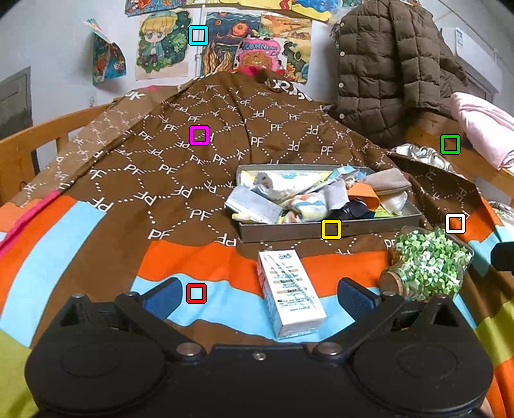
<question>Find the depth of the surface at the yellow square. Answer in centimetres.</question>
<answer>40.0 cm</answer>
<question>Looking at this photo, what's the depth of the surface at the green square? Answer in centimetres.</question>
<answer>53.9 cm</answer>
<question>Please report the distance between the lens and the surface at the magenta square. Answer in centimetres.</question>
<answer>55.0 cm</answer>
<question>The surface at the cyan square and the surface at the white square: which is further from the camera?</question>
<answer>The surface at the cyan square</answer>
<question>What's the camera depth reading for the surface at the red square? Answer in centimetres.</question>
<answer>25.8 cm</answer>
